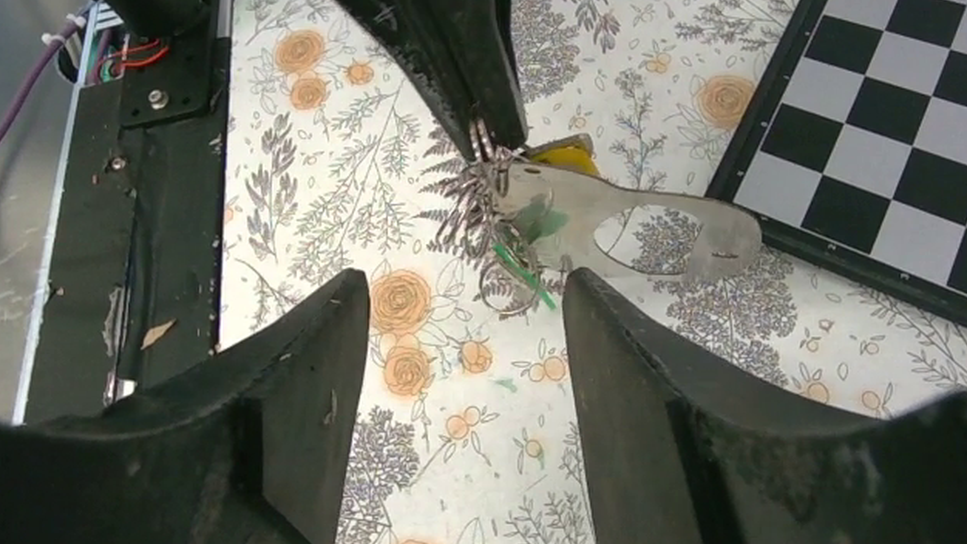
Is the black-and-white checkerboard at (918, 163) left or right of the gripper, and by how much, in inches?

9.5 in right

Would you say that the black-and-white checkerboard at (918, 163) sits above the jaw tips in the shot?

yes

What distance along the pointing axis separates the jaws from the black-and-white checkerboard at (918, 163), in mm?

approx. 162 mm

